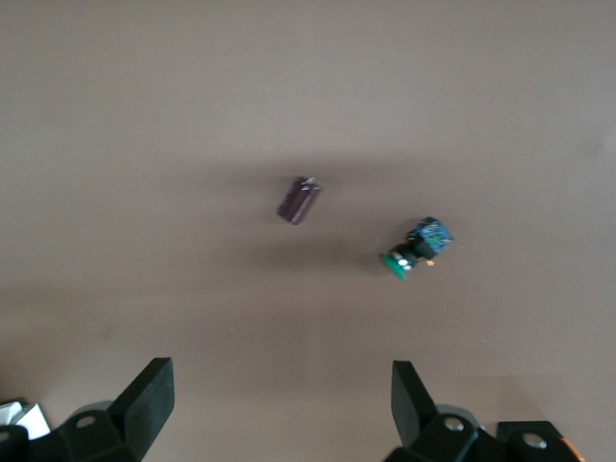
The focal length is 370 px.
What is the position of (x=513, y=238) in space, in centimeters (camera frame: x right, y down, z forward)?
(25.0, 0.7, 45.6)

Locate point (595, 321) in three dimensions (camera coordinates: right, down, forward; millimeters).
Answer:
(373, 117, 482)

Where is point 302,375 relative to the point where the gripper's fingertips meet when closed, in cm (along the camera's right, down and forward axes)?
(0.0, 13.5, 34.1)

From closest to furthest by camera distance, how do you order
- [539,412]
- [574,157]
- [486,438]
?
[486,438] < [574,157] < [539,412]

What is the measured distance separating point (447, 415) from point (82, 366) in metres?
0.54

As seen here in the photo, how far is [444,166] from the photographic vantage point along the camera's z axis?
1.429 feet

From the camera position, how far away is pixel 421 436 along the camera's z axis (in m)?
0.10

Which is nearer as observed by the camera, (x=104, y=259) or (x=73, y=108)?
(x=73, y=108)

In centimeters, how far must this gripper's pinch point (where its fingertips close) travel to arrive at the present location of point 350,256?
30.7

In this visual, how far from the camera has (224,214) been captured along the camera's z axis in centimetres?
45.1

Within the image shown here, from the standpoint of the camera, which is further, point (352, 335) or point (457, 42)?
point (352, 335)

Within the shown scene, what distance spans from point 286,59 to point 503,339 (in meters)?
0.44

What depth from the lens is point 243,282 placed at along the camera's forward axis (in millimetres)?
472

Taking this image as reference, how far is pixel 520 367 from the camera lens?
0.50 metres

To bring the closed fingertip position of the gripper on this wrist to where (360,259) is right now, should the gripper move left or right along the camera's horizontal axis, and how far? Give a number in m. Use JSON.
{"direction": "right", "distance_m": 0.073}

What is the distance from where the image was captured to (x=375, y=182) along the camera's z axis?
441 millimetres

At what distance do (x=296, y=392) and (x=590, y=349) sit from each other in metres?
0.40

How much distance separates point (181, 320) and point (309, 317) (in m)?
0.17

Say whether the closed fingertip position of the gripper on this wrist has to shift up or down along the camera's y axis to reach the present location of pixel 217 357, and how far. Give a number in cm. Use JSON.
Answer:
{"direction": "down", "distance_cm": 10.8}

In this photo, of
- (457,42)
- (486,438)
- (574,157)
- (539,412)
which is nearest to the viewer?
(486,438)

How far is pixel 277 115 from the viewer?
0.42 metres

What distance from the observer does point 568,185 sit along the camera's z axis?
440mm

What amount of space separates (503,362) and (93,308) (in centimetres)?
54.9

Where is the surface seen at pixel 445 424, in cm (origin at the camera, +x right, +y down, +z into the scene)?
(3.8, 5.4, 10.4)

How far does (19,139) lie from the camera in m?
0.43

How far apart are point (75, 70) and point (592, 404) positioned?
78.4cm

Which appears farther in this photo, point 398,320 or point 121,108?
point 398,320
